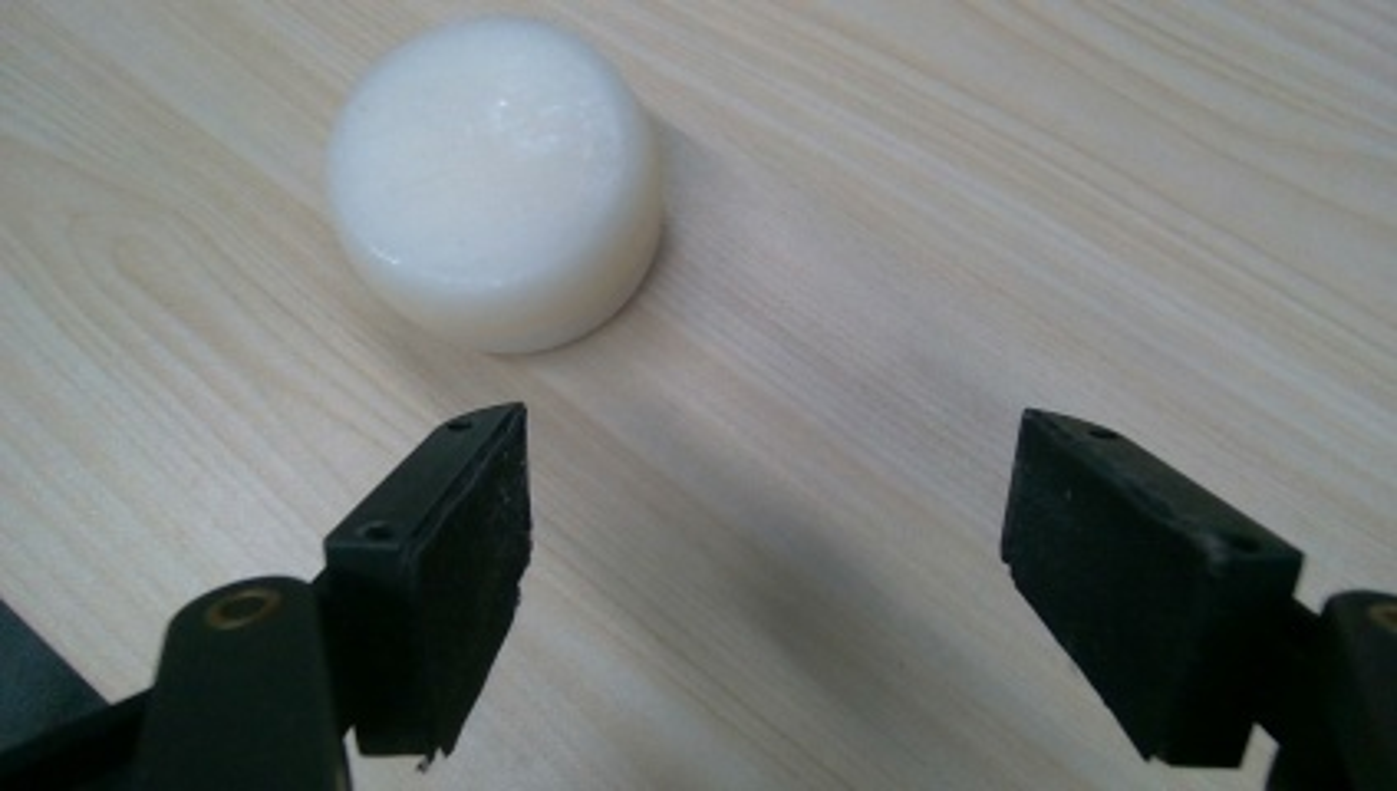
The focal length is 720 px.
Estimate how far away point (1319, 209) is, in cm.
16.6
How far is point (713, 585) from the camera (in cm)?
15.0
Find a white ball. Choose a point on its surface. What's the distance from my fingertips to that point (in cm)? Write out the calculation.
Where the fingertips would meet: at (754, 436), depth: about 11.2 cm
White ball: at (492, 143), depth: about 13.7 cm
Forward = object depth - fingertip depth = 13.7 - 11.2 = 2.5 cm
Right of the fingertips: about -4.8 cm
Down from the fingertips: about -5.5 cm
Total distance = sqrt(forward^2 + right^2 + down^2) = sqrt(2.5^2 + (-4.8)^2 + (-5.5)^2) = 7.7 cm
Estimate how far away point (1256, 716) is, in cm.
6.8
